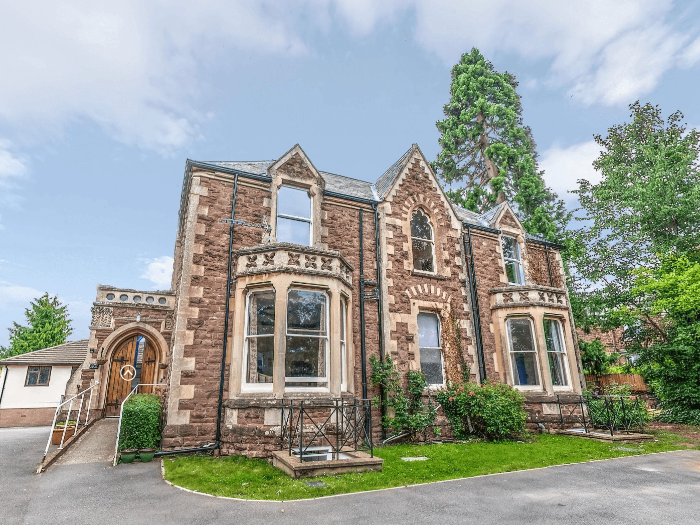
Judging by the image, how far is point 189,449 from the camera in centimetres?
913

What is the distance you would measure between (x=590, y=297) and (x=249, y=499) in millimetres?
19425

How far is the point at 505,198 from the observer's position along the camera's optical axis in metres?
25.8

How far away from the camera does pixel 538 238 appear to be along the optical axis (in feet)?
58.7

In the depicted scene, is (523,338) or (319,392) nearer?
(319,392)

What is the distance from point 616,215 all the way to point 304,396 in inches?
760

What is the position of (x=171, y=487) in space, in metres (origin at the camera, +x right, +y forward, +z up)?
(-3.02, 6.65, -3.79)

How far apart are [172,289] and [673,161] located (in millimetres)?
24617

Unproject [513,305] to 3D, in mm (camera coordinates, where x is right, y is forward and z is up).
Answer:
(5983, 14416, -1580)

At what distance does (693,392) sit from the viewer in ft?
48.6

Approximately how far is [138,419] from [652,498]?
32.1 feet

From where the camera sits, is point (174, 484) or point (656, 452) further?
point (656, 452)

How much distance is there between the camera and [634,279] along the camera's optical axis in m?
19.0

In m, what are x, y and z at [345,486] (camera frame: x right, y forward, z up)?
(-0.07, 6.43, -3.65)

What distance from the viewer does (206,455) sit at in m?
9.16

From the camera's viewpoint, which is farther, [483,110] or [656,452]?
[483,110]

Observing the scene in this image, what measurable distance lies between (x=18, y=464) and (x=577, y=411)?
15.7 m

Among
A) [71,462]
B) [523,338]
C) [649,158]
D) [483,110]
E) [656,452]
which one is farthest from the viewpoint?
[483,110]

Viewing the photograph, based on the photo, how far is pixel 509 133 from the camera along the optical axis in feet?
88.6

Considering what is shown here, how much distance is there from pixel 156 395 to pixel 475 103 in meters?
27.4

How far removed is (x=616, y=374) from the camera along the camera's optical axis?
21.3m

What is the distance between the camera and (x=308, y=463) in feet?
23.0

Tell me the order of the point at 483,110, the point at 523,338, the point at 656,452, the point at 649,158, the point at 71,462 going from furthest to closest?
the point at 483,110, the point at 649,158, the point at 523,338, the point at 656,452, the point at 71,462
